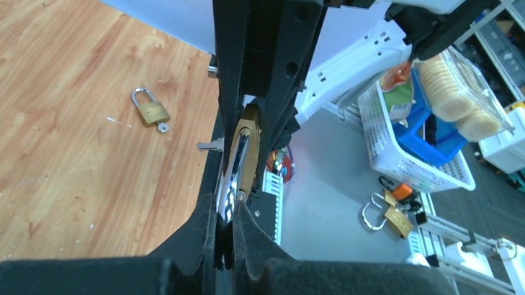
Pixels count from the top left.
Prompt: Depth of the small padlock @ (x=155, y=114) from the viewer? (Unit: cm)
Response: Approximately 55.4cm.

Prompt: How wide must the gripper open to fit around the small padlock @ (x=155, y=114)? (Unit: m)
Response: Approximately 0.043m.

